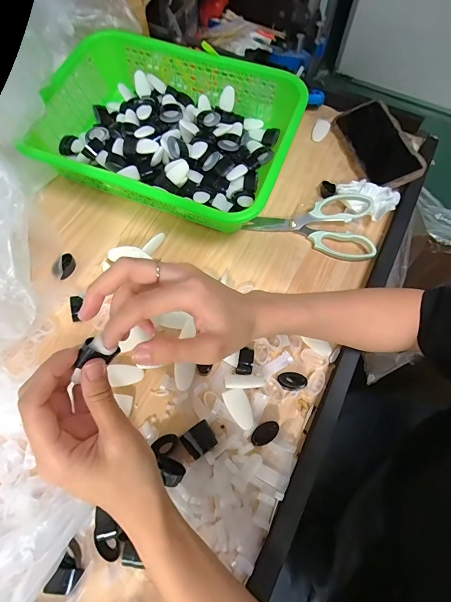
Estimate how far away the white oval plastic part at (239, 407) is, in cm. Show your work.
Endpoints: (230, 389), (249, 430)
Real size: about 5.0 cm
Apparent size = sqrt((249 - 230)^2 + (430 - 389)^2) = 45 px
Focal length: about 340 px
Distance = focal length * real size / apparent size = 340 * 5.0 / 45 = 37.8 cm
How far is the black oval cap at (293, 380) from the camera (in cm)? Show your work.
Endpoints: (276, 380), (307, 381)
Real size: about 3.5 cm
Apparent size = sqrt((307 - 276)^2 + (381 - 380)^2) = 31 px
Distance = focal length * real size / apparent size = 340 * 3.5 / 31 = 38.4 cm
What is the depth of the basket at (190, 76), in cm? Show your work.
Endpoints: (47, 85), (283, 166)
Real size: about 36.9 cm
Apparent size = sqrt((283 - 47)^2 + (166 - 85)^2) = 250 px
Distance = focal length * real size / apparent size = 340 * 36.9 / 250 = 50.2 cm
